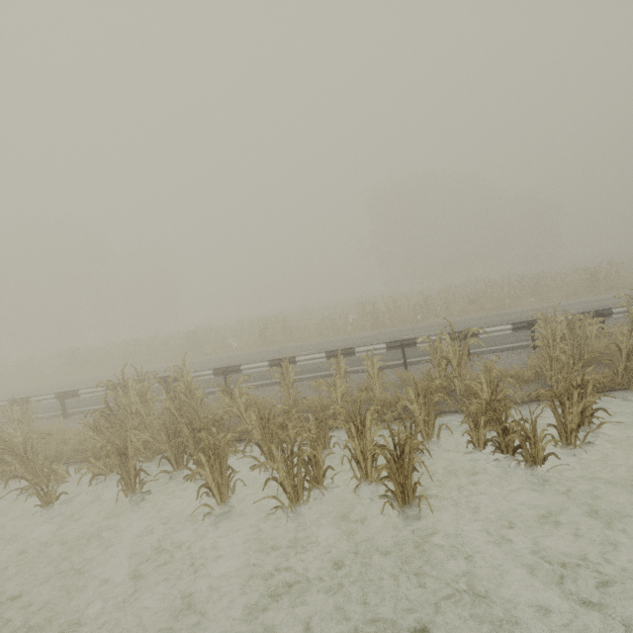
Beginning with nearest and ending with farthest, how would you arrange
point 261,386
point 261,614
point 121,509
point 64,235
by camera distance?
point 261,614, point 121,509, point 261,386, point 64,235

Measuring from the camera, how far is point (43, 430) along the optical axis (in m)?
8.90

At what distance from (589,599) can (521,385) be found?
476 centimetres

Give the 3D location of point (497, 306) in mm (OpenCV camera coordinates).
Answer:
(11023, -634, 19328)

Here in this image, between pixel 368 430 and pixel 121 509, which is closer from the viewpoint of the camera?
pixel 368 430

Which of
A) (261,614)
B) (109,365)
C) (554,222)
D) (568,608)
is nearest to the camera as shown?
(568,608)

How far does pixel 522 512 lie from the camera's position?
4770 mm

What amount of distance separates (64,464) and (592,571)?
10.6m

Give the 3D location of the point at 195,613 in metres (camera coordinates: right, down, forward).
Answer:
(-1.56, 3.82, 4.07)

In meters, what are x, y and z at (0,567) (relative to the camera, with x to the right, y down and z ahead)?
(-5.52, 4.38, 5.53)

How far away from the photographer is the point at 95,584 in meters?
4.81

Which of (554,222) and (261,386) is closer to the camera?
(261,386)

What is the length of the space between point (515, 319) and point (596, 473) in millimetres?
9708

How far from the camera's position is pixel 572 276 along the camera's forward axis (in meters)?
22.1

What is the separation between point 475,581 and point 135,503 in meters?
5.92

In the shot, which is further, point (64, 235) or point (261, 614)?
point (64, 235)

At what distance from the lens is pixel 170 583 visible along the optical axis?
4.60m

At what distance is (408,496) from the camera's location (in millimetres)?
4566

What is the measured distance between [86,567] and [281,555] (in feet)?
10.9

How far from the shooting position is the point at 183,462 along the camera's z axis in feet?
22.6

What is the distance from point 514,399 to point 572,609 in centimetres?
438
